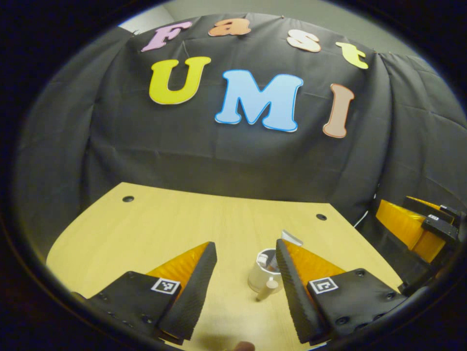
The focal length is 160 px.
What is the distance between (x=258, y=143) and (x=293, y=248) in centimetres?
59.0

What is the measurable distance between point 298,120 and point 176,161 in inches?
23.11

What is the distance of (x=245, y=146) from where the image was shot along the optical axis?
2.175 feet

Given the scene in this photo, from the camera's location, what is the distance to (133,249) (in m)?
0.357

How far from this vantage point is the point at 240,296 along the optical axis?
0.880 feet

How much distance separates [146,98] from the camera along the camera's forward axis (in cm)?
58.2

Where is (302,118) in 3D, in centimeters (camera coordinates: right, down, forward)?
(29.2, -28.0, 57.9)

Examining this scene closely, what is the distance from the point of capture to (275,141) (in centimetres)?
64.3

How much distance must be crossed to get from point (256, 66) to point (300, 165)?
1.798 ft

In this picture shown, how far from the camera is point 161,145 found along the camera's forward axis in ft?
2.221

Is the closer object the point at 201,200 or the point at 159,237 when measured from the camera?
the point at 159,237

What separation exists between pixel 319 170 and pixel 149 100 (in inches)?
35.76

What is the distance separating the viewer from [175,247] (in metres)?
0.415

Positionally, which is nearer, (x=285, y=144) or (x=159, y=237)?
(x=159, y=237)

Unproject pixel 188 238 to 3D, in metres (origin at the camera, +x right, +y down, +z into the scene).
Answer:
(-0.155, 0.233, 0.465)

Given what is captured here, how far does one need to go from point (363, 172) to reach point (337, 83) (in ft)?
1.672

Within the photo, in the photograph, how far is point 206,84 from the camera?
1.870ft

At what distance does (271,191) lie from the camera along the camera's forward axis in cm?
73.3

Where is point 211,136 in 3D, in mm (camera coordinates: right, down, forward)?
(-98, -196, 656)

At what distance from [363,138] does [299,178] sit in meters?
0.391
